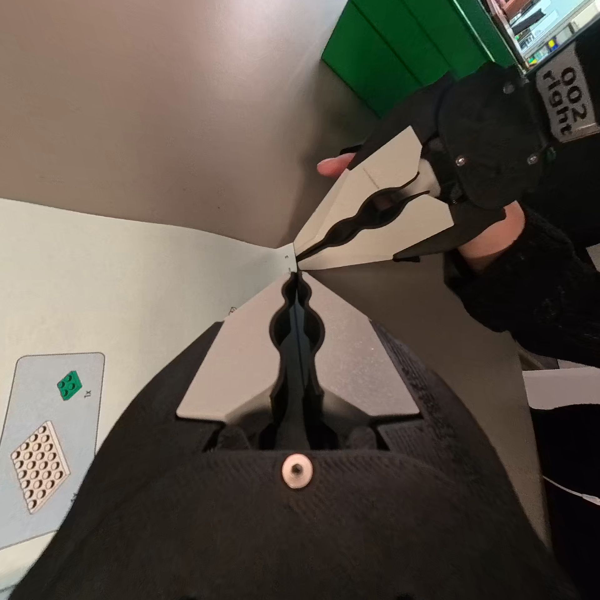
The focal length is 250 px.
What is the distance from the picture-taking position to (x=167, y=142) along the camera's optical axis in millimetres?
145

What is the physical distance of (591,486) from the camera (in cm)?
23.7

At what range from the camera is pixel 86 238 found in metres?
0.109

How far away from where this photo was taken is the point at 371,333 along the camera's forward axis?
0.091 m

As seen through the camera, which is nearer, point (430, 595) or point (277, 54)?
point (430, 595)

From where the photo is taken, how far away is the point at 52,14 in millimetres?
131

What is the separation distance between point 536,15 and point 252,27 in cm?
601.5

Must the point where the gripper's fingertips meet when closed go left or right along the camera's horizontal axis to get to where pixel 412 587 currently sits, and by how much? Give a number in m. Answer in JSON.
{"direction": "right", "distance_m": 0.017}

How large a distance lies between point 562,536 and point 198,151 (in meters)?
0.451

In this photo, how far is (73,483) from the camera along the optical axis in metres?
0.085

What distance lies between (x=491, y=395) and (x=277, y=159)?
303 millimetres

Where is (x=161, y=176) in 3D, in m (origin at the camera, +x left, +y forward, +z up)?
(0.075, 0.137, 0.067)

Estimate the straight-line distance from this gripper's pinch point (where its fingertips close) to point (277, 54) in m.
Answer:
0.227

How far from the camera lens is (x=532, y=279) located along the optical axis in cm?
25.5

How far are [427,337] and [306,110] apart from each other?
0.771 feet

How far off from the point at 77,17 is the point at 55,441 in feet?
0.699

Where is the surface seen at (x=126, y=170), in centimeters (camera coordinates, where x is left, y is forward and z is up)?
(8.8, 12.8, 6.6)

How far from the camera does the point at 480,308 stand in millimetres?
286

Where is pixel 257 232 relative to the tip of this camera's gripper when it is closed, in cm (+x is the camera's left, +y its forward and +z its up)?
(2.7, 0.9, 2.8)

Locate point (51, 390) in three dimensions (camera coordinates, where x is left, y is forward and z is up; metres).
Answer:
(0.088, 0.089, -0.032)

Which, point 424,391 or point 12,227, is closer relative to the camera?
point 424,391

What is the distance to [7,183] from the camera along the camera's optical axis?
10.1 centimetres

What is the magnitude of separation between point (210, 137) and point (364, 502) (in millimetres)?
197

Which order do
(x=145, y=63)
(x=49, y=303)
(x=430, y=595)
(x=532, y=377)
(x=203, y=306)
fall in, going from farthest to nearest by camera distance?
1. (x=532, y=377)
2. (x=145, y=63)
3. (x=203, y=306)
4. (x=49, y=303)
5. (x=430, y=595)

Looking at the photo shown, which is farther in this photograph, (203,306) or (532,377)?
(532,377)

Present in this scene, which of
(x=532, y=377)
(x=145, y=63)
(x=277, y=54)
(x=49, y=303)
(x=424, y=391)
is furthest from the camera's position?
(x=532, y=377)

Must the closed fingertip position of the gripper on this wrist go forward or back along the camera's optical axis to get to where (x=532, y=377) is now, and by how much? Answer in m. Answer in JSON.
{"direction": "forward", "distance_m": 1.699}
